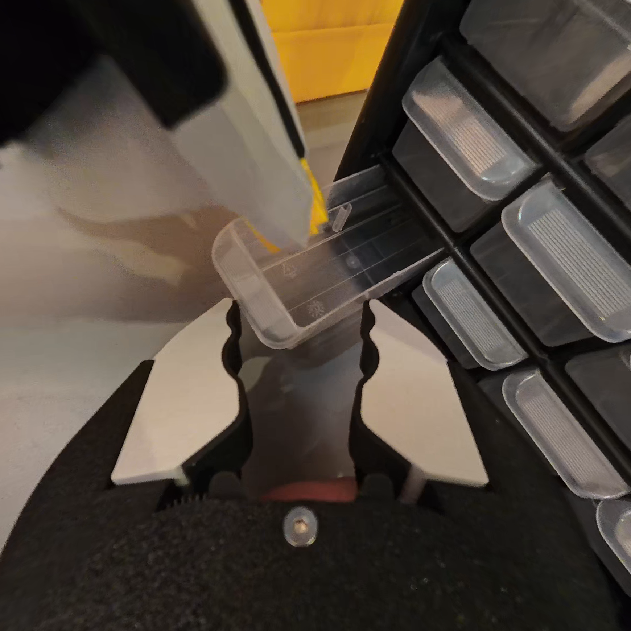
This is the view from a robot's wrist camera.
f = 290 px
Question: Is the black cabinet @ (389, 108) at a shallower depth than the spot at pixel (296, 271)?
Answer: yes

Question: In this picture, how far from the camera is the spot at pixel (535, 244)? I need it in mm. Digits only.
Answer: 99

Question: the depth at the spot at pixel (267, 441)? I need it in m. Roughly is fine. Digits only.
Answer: 0.14

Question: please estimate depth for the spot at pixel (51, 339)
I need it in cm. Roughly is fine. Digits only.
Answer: 14

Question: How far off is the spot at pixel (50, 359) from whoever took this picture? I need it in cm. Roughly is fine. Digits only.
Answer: 13

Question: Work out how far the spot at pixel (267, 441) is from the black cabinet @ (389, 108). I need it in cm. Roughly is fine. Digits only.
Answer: 16

